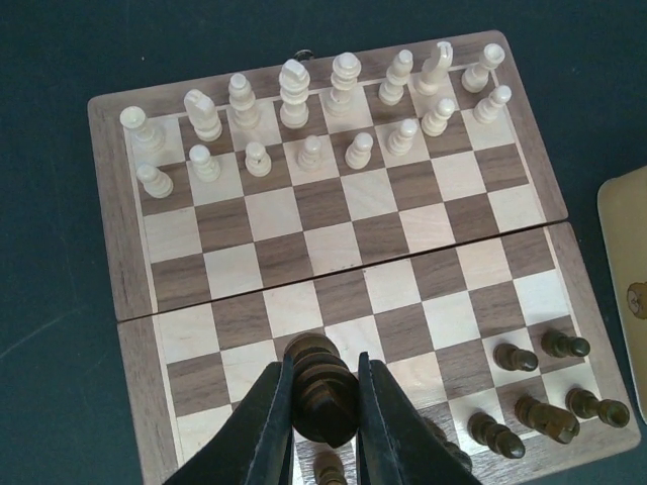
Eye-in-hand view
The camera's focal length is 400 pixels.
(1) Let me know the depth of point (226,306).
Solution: 23.2 centimetres.
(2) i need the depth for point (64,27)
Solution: 28.1 centimetres.
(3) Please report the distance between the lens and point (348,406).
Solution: 6.7 centimetres.
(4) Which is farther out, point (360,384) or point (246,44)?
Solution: Point (246,44).
